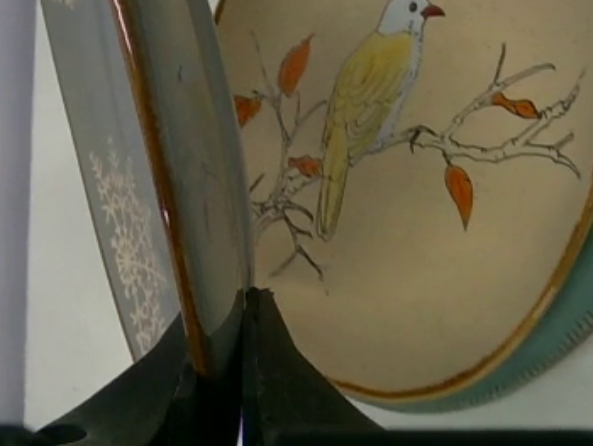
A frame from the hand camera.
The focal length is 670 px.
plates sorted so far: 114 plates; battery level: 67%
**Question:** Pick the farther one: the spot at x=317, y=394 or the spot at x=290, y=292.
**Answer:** spot at x=290, y=292

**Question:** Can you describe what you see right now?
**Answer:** I see my dark gripper by a tilted, brown-rimmed piece, next to a cream oval decorated with a yellow and white bird on a branch with orange leaves.

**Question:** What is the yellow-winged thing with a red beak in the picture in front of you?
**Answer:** A painted bird

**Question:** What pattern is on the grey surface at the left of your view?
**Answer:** White leafy plant sprigs

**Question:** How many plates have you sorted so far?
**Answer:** I have sorted 114 plates so far.

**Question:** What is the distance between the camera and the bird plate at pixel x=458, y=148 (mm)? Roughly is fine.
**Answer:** 234

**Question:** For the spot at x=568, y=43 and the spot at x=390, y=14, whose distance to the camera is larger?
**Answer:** spot at x=390, y=14

